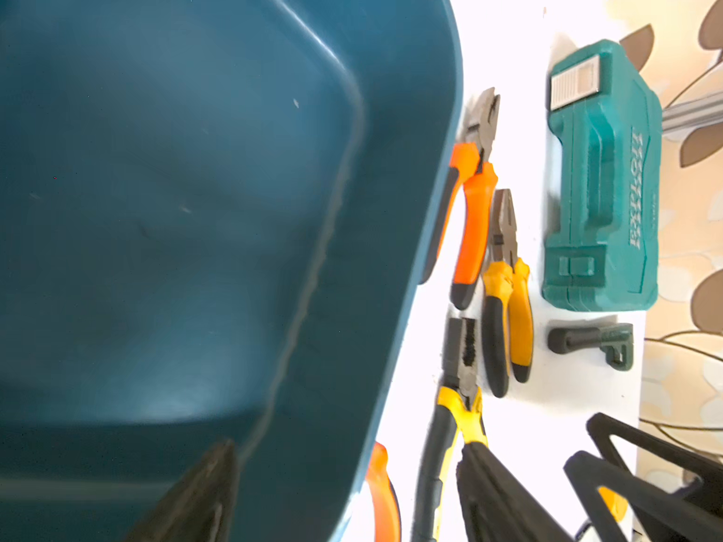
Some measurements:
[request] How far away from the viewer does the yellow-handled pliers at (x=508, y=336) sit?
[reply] 27.3 cm
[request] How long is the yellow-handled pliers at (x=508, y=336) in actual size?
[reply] 15.6 cm
